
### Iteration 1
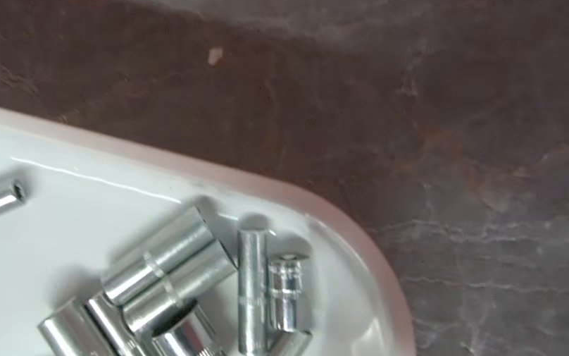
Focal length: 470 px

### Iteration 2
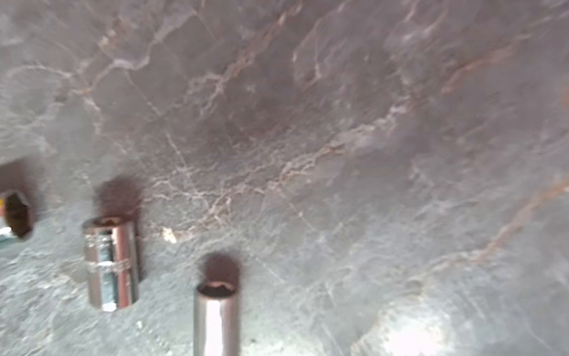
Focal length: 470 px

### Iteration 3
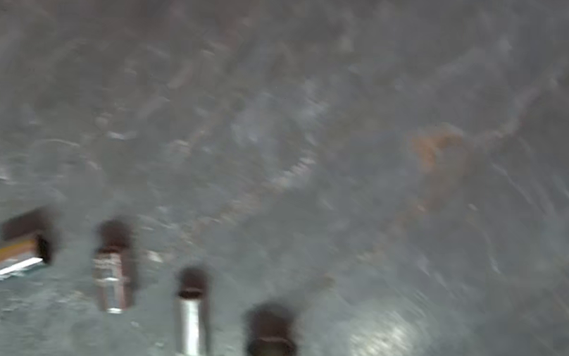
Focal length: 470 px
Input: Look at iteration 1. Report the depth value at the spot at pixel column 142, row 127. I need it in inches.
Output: 7.6in
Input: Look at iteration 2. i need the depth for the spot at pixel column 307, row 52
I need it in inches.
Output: 5.9in
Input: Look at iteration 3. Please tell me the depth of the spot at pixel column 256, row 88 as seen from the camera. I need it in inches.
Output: 8.3in
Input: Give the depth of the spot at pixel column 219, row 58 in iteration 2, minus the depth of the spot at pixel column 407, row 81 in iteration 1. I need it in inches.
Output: -2.4in
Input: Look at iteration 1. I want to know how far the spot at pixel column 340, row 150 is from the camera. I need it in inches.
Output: 8.1in
